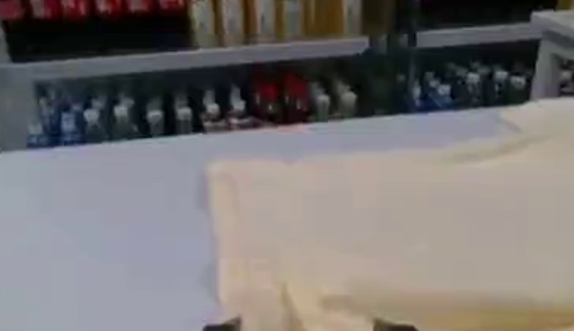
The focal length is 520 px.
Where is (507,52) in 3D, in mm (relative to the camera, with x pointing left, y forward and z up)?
(-646, 1556, 329)

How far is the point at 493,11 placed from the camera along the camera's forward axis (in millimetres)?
1378

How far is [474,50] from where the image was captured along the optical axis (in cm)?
155.8

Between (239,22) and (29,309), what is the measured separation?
1.05 m

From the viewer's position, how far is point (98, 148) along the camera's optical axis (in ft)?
1.75

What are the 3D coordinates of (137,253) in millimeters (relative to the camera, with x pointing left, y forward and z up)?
(105, 359, -62)

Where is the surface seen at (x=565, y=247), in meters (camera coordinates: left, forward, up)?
(-0.190, 0.351, -0.056)

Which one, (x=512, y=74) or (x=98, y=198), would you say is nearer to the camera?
(x=98, y=198)

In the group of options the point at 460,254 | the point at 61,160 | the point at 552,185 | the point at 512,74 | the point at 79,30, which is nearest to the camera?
the point at 460,254

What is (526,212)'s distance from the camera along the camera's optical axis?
0.40 metres

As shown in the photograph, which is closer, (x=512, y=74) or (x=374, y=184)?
(x=374, y=184)

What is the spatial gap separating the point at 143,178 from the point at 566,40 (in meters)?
1.00

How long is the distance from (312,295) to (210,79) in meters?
1.25

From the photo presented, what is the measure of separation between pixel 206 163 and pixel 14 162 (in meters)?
0.20

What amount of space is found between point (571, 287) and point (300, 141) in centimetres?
29.4

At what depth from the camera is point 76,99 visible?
55.66 inches

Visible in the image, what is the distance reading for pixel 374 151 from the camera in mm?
511

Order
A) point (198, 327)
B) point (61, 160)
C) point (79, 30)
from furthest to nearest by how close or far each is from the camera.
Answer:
point (79, 30) → point (61, 160) → point (198, 327)

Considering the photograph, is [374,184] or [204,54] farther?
[204,54]

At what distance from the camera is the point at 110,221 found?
398 mm

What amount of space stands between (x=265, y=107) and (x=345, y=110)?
8.43 inches

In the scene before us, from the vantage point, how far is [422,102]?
1411 mm

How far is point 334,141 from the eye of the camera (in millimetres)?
535
